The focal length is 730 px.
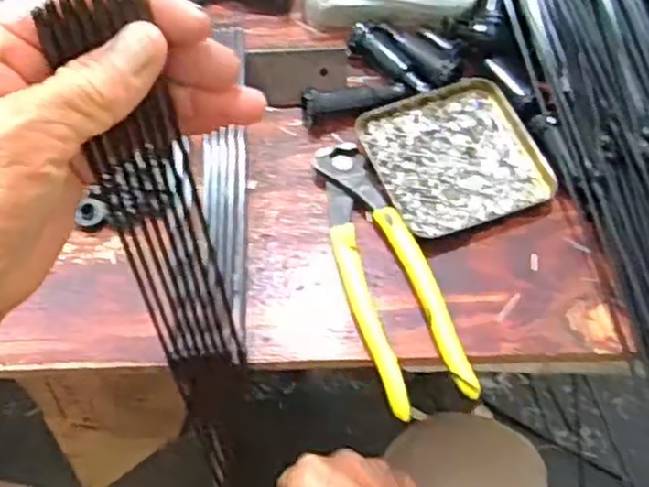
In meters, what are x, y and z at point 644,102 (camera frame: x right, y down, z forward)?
(0.180, -0.080, 0.421)

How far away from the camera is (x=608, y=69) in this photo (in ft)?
1.430

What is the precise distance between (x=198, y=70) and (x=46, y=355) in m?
0.226

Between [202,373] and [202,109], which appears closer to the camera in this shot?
[202,109]

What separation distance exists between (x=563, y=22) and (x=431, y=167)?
0.392ft

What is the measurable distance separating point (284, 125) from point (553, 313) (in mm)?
201

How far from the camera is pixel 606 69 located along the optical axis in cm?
43.6

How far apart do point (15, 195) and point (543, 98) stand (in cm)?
33.4

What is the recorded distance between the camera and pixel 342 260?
1.365ft

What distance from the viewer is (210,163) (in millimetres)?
439

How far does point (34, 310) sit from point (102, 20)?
232mm

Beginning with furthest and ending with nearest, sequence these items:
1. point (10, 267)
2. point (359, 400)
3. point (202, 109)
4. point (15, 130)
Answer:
point (359, 400), point (202, 109), point (10, 267), point (15, 130)

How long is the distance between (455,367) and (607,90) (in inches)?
7.35

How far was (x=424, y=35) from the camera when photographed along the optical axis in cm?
49.8

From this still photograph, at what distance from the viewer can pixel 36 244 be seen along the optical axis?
0.241 meters

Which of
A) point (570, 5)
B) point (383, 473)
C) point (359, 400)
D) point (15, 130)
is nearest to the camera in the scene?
point (15, 130)

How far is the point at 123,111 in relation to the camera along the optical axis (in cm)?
23.9

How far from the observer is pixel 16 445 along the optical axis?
36.76 inches

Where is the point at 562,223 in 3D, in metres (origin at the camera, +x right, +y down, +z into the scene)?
(0.141, -0.012, 0.442)

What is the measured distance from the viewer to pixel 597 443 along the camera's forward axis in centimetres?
108.4

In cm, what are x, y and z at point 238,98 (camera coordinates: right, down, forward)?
(-3.2, -5.3, 26.7)

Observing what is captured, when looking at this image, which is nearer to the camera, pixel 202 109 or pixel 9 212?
pixel 9 212

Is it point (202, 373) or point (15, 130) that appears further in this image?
point (202, 373)
